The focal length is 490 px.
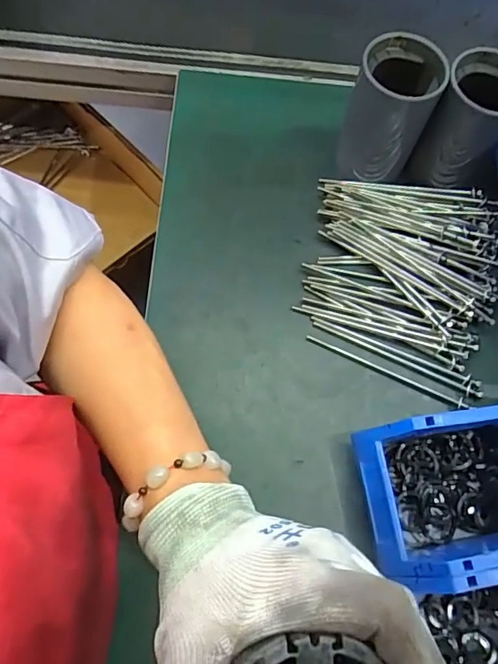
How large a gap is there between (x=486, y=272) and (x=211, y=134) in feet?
1.062

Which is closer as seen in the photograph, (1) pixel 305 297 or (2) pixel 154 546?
(2) pixel 154 546

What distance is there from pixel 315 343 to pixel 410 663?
0.300 m

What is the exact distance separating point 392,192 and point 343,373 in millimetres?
196

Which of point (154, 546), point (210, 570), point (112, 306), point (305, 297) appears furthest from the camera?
point (305, 297)

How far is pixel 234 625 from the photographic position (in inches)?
7.64

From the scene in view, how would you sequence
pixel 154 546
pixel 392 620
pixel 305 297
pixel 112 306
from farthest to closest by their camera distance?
pixel 305 297 > pixel 112 306 > pixel 154 546 > pixel 392 620

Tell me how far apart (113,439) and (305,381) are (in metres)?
0.210

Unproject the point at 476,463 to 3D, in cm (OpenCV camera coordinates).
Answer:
(19.3, 11.0, 40.8)

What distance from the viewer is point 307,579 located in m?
0.190

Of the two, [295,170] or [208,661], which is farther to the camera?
[295,170]

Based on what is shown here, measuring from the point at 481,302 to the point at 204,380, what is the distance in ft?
0.883

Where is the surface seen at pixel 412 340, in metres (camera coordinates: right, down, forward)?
(0.152, 0.008, 0.449)

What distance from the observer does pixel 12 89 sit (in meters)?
0.611

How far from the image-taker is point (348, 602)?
18.0 cm

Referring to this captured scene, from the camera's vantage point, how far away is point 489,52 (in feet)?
1.365

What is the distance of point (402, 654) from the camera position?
0.563 feet

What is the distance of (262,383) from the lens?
440 millimetres

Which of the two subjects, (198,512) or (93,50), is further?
(93,50)

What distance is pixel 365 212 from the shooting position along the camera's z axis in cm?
48.3

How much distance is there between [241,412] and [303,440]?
59mm

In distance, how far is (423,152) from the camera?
0.479 meters

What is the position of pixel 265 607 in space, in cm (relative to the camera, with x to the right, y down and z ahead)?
(0.7, 10.5, 19.2)
